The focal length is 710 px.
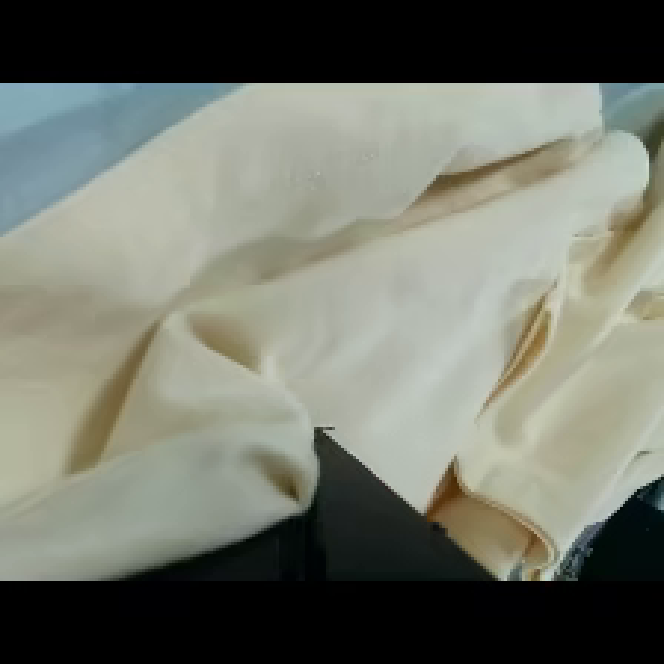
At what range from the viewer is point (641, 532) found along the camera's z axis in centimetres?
61.4
